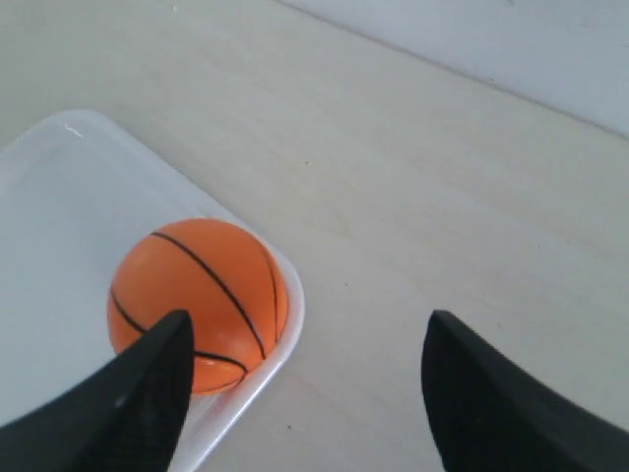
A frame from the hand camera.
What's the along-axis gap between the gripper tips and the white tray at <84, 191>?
14.0 cm
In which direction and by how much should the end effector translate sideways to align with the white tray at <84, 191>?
11.6 cm left
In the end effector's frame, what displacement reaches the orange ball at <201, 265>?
3.3 cm left; 0.6 cm up; 3.2 cm forward
